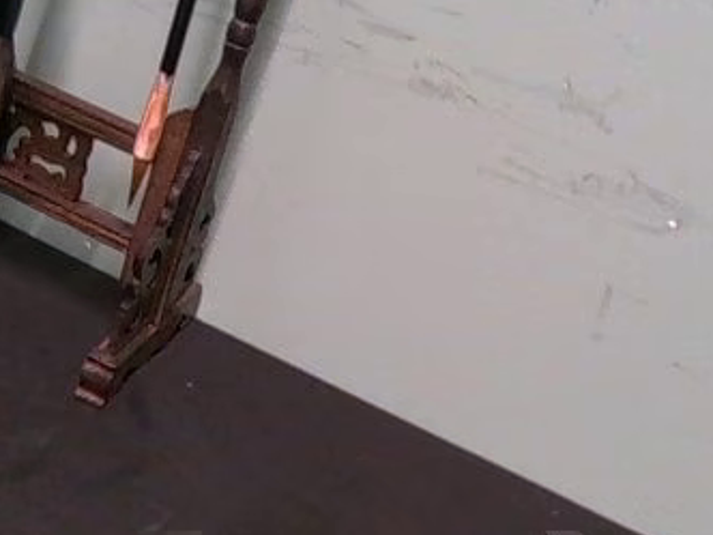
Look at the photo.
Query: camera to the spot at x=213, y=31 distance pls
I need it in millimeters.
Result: I'd estimate 400 millimeters.
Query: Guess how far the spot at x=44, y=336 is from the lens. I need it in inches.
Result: The camera is 15.3 inches from the spot at x=44, y=336.
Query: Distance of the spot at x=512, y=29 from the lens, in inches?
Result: Its depth is about 14.2 inches.
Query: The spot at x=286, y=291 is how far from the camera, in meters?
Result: Estimated at 0.432 meters.
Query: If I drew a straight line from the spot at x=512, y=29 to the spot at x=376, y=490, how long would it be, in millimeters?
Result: About 209 millimeters, straight-line.
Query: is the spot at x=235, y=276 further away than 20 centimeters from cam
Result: Yes
